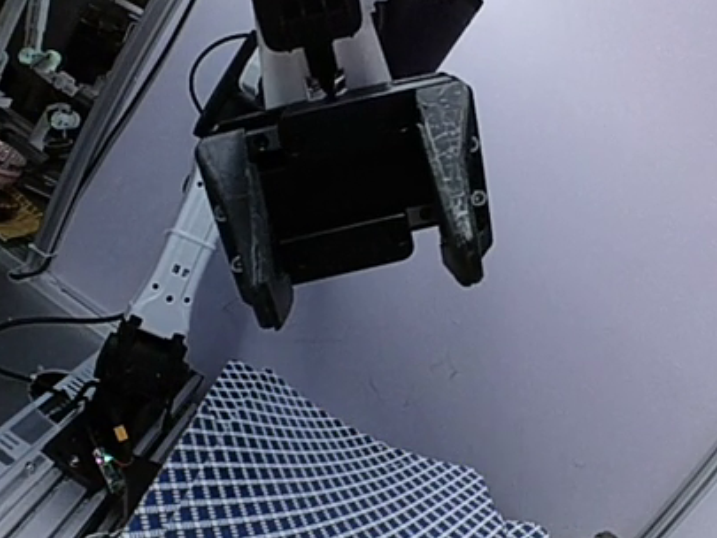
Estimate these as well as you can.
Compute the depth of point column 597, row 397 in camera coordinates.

roughly 79.7 cm

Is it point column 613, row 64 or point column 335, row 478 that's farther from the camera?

point column 613, row 64

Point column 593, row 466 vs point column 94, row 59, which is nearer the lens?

point column 593, row 466

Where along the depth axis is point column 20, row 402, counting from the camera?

roughly 57.1 cm

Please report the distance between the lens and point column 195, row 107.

roughly 75.6 cm

